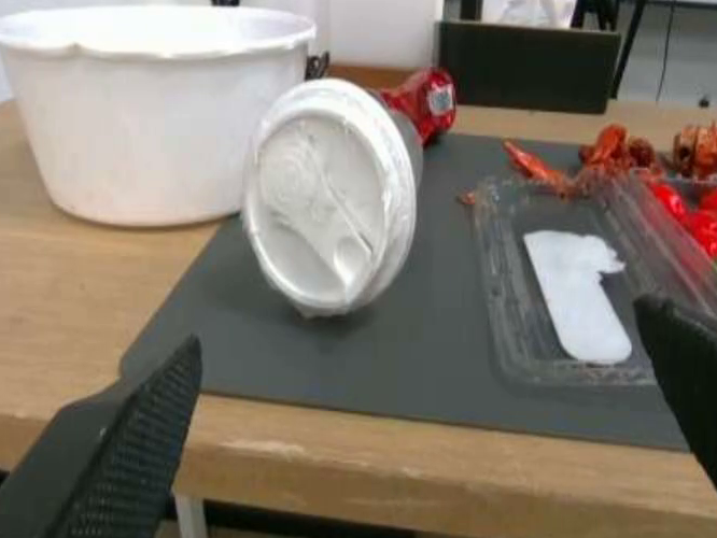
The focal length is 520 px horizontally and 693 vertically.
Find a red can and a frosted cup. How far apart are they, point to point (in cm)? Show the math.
Red can: at (420, 99), depth ≈ 48.7 cm
Frosted cup: at (335, 196), depth ≈ 24.5 cm
Gap in the image plane ≈ 11.8 cm
Depth gap = 48.7 - 24.5 = 24.2 cm
Distance = √(gap in the image plane² + depth gap²) = √(11.8² + 24.2²) = 26.9 cm
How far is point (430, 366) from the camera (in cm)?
25.3
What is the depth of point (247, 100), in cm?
34.0
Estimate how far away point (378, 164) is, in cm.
23.6
